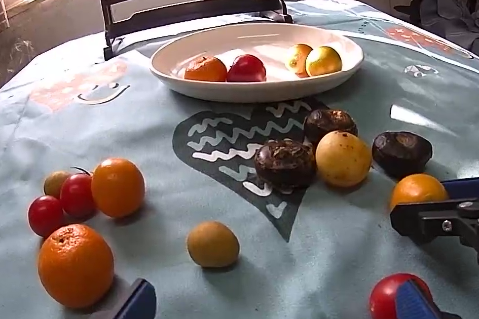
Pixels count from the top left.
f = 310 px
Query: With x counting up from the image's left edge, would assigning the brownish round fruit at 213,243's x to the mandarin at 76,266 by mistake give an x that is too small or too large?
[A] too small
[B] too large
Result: B
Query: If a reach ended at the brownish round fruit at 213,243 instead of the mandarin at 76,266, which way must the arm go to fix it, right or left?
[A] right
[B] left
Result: B
